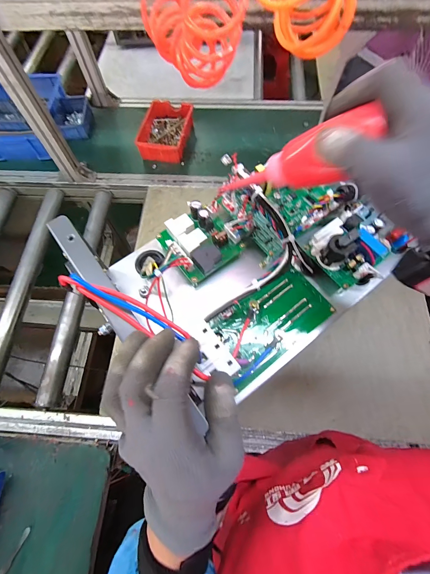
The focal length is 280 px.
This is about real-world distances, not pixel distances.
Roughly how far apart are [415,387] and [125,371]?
0.594 metres

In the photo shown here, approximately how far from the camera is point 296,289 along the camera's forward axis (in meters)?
0.379

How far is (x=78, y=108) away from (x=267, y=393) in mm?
1047

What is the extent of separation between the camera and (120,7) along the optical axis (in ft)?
1.562

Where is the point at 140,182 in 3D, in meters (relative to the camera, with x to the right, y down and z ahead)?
(-0.214, -0.301, 0.811)

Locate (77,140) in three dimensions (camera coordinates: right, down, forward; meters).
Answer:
(-0.422, -0.451, 0.865)

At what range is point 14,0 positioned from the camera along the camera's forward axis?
485 mm

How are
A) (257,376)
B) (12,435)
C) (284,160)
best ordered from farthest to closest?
(12,435)
(257,376)
(284,160)

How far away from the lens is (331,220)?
393 mm

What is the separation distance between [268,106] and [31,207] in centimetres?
86.2

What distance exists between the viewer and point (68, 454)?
1.688ft

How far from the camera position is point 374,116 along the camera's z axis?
0.202 m

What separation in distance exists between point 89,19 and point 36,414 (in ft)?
2.446

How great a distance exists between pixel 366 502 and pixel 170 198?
29.14 inches

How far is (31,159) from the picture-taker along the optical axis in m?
0.855

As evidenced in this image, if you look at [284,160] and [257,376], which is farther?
[257,376]

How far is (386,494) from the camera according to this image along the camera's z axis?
205 mm

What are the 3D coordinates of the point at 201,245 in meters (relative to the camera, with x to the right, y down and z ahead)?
(-0.017, -0.054, 0.362)

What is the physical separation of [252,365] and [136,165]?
742 millimetres

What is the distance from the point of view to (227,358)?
24.3 centimetres

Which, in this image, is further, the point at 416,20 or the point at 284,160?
the point at 416,20

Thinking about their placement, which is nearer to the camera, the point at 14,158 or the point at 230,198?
the point at 230,198

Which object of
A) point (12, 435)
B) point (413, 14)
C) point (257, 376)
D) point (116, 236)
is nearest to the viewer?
point (257, 376)
